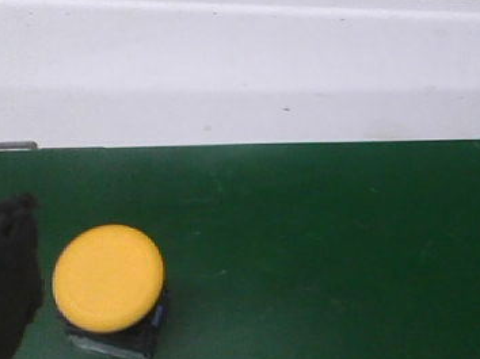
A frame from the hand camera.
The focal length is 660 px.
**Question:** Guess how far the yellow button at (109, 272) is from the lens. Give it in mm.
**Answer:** Approximately 248 mm.

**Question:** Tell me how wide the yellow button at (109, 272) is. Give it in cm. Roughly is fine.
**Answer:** Approximately 4 cm.

